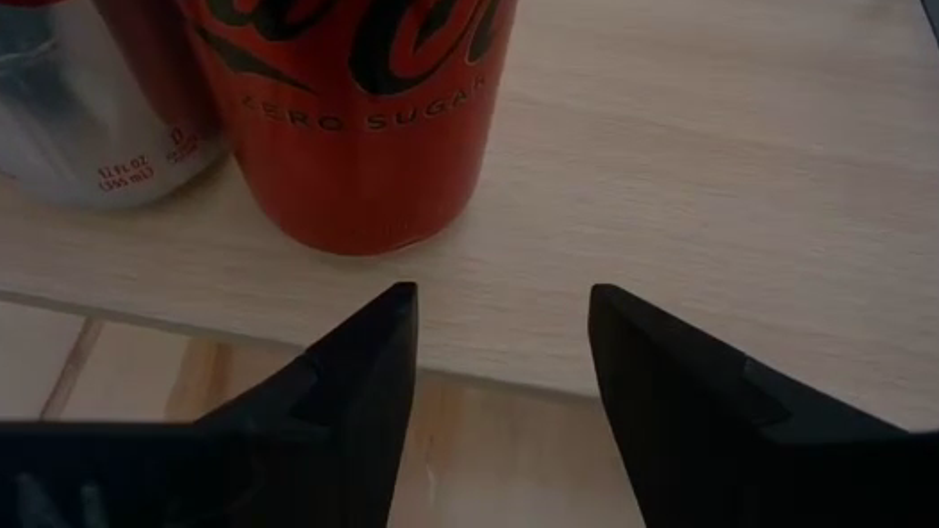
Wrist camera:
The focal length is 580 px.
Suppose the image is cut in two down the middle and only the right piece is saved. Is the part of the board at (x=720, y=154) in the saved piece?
yes
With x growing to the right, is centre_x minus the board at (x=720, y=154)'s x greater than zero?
no
